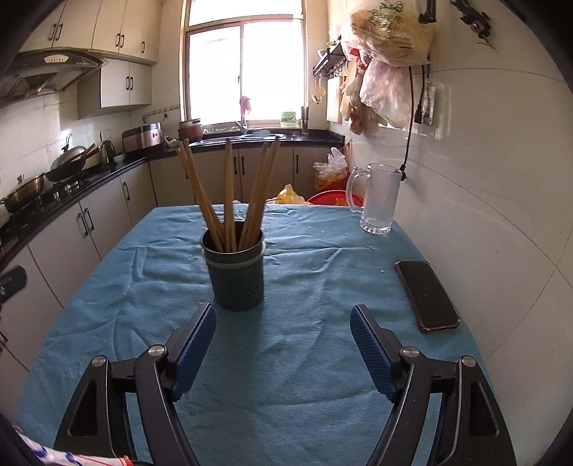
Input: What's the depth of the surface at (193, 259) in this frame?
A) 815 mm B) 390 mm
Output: B
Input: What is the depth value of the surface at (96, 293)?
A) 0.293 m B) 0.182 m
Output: A
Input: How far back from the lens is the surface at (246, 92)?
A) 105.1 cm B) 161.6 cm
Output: B
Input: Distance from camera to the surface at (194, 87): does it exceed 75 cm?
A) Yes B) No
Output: A
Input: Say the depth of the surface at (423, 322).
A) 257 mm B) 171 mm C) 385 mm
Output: A
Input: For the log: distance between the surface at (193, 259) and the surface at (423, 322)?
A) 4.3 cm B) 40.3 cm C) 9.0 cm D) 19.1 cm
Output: B
